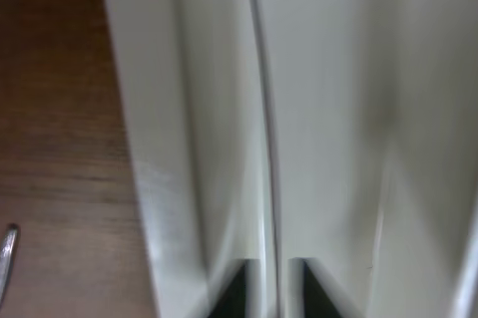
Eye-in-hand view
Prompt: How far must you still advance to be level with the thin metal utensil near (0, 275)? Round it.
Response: 2 in.

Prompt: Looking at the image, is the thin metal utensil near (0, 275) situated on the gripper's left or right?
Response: Left.

